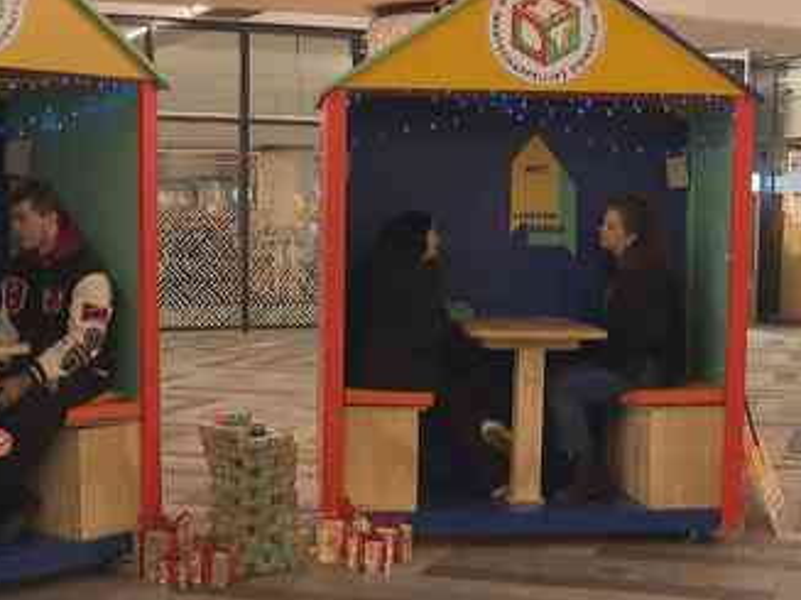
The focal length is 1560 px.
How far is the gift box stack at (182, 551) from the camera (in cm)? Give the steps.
Opposite edges: (136, 555), (238, 555)
Physical span ≈ 36.3 cm
Apparent span = 238 − 136 = 102 px
Depth = focal length × physical span / apparent span = 1560 × 36.3 / 102 = 555.2 cm
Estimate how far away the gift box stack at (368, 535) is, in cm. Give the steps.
Opposite edges: (313, 530), (412, 552)
Physical span ≈ 37.8 cm
Apparent span = √((412 − 313)² + (552 − 530)²) = 101 px
Depth = focal length × physical span / apparent span = 1560 × 37.8 / 101 = 583.8 cm
